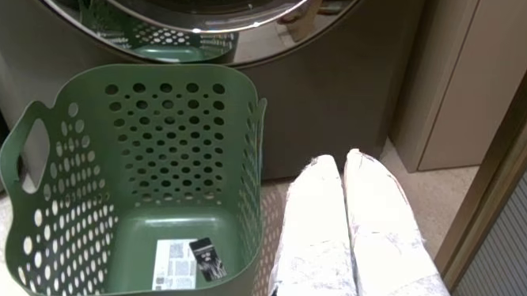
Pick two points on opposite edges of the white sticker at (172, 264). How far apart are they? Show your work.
Physical span ≈ 6.9 cm
Opposite edges: (154, 264), (195, 264)
Span in the image = 195 - 154 = 41 px
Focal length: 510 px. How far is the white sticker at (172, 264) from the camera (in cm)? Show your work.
Distance from the camera = focal length · physical span / span in the image = 510 · 6.9 / 41 = 85.8 cm
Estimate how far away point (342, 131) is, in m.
0.958
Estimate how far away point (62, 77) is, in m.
0.745
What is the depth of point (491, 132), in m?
1.011
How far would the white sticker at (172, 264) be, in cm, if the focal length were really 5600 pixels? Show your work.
Distance from the camera = focal length · physical span / span in the image = 5600 · 6.9 / 41 = 942.4 cm
